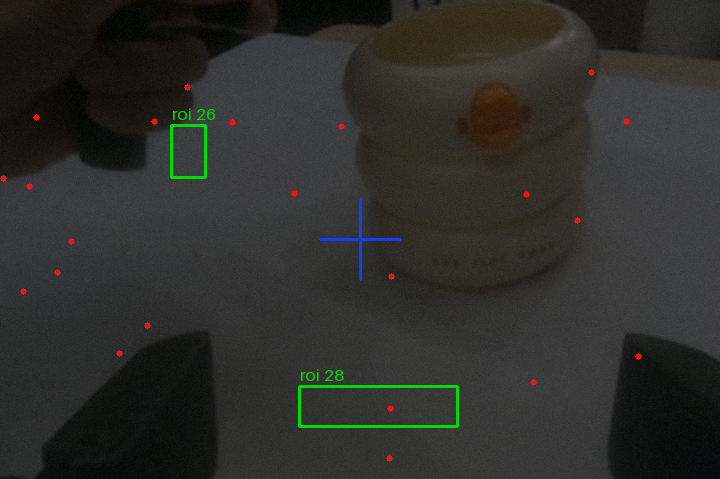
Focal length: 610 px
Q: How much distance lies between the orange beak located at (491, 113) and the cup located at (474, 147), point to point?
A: 15 millimetres.
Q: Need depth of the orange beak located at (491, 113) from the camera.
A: 215 millimetres.
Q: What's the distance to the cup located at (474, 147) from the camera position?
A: 227 millimetres.
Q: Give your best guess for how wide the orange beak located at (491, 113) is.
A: 20 millimetres.
